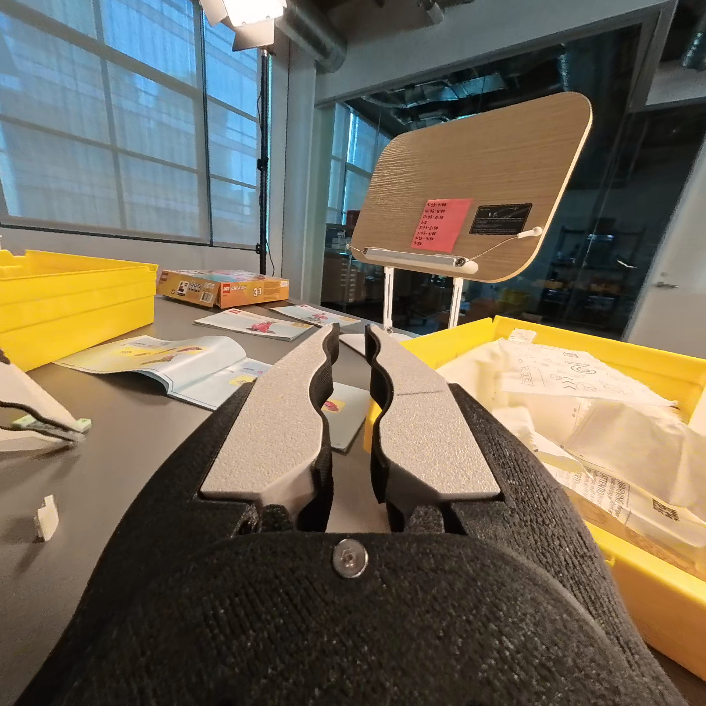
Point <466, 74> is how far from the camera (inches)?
118.0 inches

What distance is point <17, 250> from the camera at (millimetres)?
2162 millimetres

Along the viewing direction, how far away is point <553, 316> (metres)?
3.985 metres

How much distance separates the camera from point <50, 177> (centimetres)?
224.4 centimetres

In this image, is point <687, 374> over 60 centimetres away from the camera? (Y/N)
N

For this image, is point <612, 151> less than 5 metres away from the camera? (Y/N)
Y

